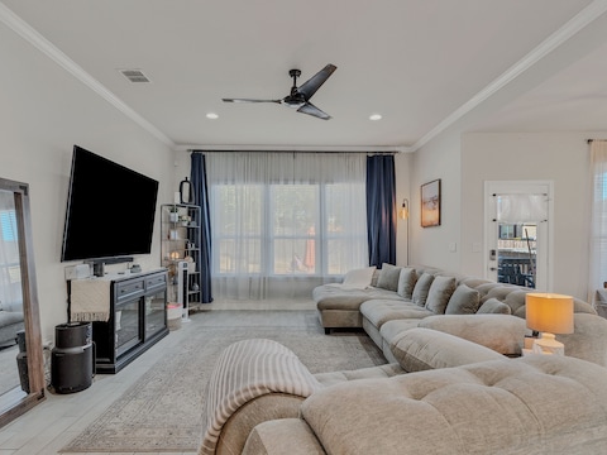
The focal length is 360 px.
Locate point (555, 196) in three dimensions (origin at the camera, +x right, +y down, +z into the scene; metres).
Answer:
(3.14, -0.39, 4.56)

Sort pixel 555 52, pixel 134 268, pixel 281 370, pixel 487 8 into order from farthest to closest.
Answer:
pixel 134 268
pixel 555 52
pixel 487 8
pixel 281 370

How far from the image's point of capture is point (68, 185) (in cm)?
318

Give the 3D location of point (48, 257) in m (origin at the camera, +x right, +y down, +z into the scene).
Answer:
(-2.18, 0.25, 3.03)

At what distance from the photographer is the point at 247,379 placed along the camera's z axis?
1.06 m

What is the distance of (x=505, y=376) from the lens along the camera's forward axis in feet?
2.99

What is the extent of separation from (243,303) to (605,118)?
545cm

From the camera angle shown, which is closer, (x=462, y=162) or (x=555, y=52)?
(x=555, y=52)

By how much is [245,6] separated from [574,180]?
443cm

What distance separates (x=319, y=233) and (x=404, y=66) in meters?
3.34

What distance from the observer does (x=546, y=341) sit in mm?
2080

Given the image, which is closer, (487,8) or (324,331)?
(487,8)

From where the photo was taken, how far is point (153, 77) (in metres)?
3.50

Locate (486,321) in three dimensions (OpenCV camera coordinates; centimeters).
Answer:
(114, 59, 228)

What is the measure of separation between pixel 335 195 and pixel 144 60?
3.77 m

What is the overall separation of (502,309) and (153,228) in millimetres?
4201

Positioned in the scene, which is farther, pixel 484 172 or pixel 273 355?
pixel 484 172

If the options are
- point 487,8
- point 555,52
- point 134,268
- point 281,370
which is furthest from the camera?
point 134,268

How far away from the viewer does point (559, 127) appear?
434cm

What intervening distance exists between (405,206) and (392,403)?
5.84 metres

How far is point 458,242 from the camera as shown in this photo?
4.65 m

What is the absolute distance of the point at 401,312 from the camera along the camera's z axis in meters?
3.67

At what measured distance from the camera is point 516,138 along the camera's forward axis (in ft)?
15.0
